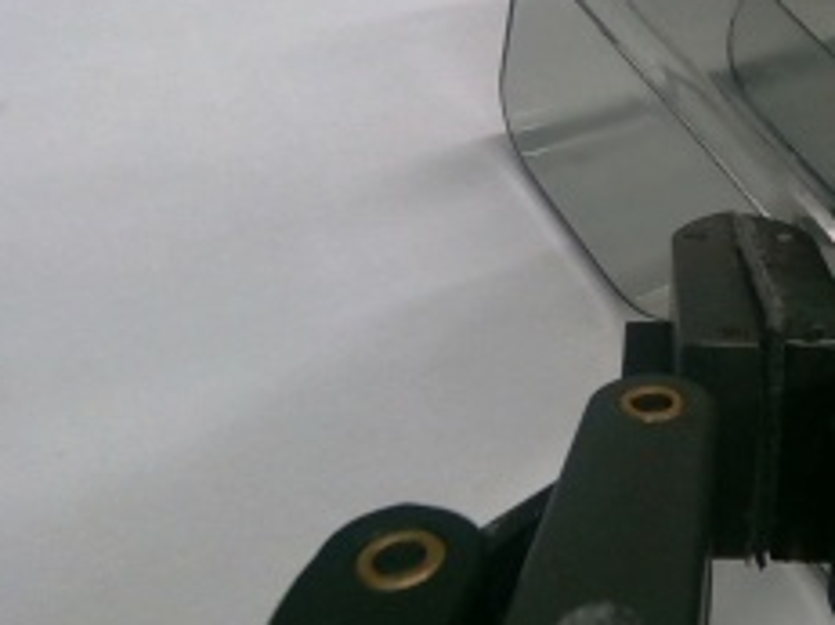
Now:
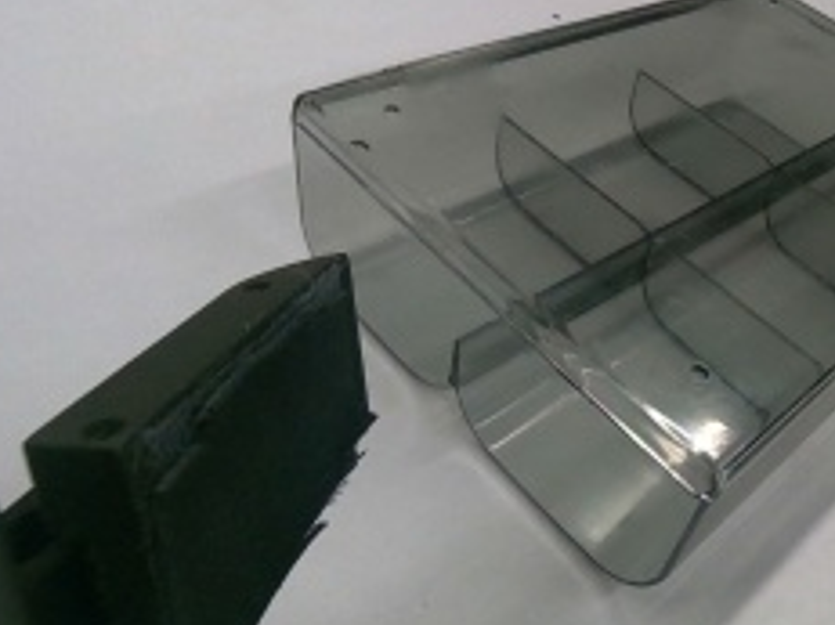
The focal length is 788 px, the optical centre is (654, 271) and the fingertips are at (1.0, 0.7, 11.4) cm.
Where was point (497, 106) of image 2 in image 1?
out of view
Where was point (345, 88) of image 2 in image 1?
out of view
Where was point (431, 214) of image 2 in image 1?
[702, 95]
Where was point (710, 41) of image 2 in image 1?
out of view
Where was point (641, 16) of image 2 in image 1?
out of view
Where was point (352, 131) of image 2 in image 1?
out of view
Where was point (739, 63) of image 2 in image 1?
out of view
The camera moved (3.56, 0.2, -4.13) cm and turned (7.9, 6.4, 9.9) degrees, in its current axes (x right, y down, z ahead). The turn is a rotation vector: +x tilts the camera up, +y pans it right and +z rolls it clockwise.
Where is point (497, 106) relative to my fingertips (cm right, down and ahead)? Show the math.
Match in image 1: out of view, so can't triangulate
Estimated depth ≈ 21.7 cm
Right of the camera = (x - centre x) · depth / focal length = (497 - 654) · 21.7 / 788 = -4.3 cm
Down from the camera = (y - centre y) · depth / focal length = (106 - 271) · 21.7 / 788 = -4.5 cm
Offset = (right, down, depth) - fingertips = (-4.3, -4.5, 21.7) - (1.0, 0.7, 11.4) = (-5.3, -5.2, 10.3) cm
Between the fingers? no
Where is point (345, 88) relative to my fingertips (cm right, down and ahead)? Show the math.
Match in image 1: out of view, so can't triangulate
Estimated depth ≈ 17.7 cm
Right of the camera = (x - centre x) · depth / focal length = (345 - 654) · 17.7 / 788 = -6.9 cm
Down from the camera = (y - centre y) · depth / focal length = (88 - 271) · 17.7 / 788 = -4.1 cm
Offset = (right, down, depth) - fingertips = (-6.9, -4.1, 17.7) - (1.0, 0.7, 11.4) = (-7.9, -4.8, 6.3) cm
Between the fingers? no
